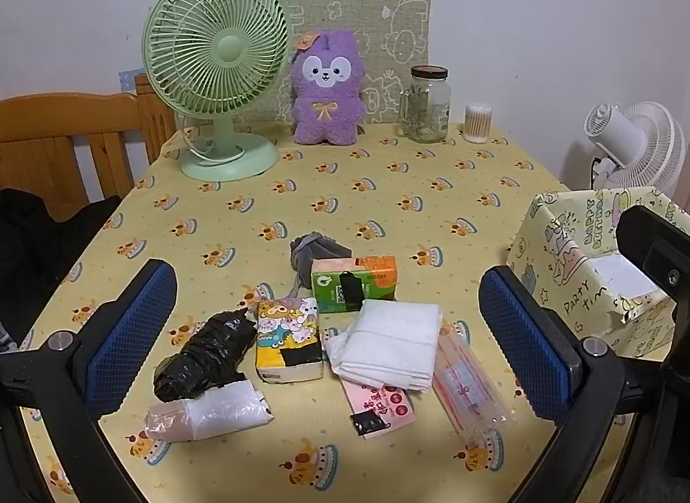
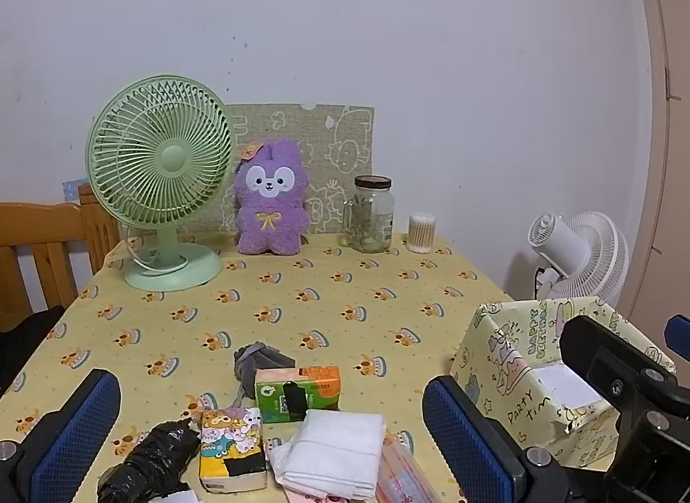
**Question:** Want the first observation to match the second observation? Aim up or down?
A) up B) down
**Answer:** A

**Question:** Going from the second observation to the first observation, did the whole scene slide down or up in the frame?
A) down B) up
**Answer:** B

